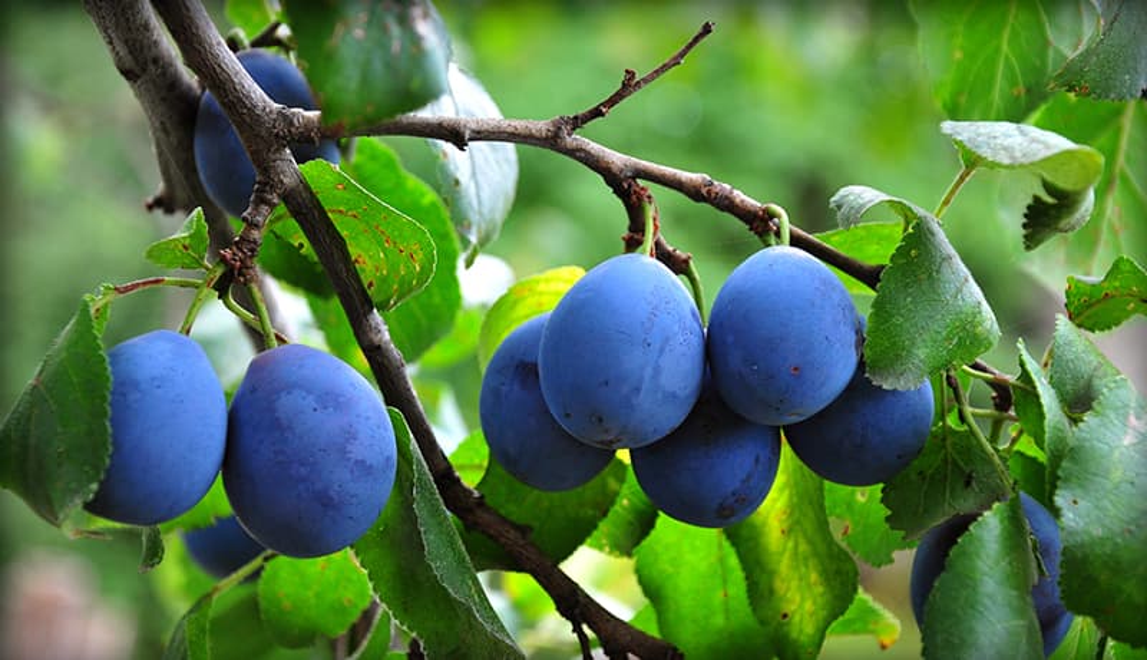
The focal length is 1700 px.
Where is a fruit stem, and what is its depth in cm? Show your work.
Position in the image: (202, 296)
Opposite edges: (181, 332), (221, 261)
Apparent span = sqrt((221 - 181)**2 + (332 - 261)**2) = 81 px
Physical span ~ 1.6 cm
Distance = focal length * physical span / apparent span = 1700 * 1.6 / 81 = 33.6 cm
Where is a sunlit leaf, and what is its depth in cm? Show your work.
Position in the image: (473, 165)
Opposite edges: (456, 65), (485, 244)
Apparent span = sqrt((485 - 456)**2 + (244 - 65)**2) = 181 px
Physical span ~ 4.8 cm
Distance = focal length * physical span / apparent span = 1700 * 4.8 / 181 = 45.1 cm
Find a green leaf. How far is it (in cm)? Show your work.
Position in the image: (436, 221)
Opposite edges: (387, 147), (436, 339)
Apparent span = sqrt((436 - 387)**2 + (339 - 147)**2) = 198 px
Physical span ~ 5.5 cm
Distance = focal length * physical span / apparent span = 1700 * 5.5 / 198 = 47.2 cm
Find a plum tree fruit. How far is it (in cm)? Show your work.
Position in the image: (307, 452)
Opposite edges: (298, 345), (316, 555)
Apparent span = sqrt((316 - 298)**2 + (555 - 345)**2) = 211 px
Physical span ~ 4.1 cm
Distance = focal length * physical span / apparent span = 1700 * 4.1 / 211 = 33.0 cm
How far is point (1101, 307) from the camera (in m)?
0.397
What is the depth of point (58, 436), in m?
0.316
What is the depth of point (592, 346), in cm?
34.4
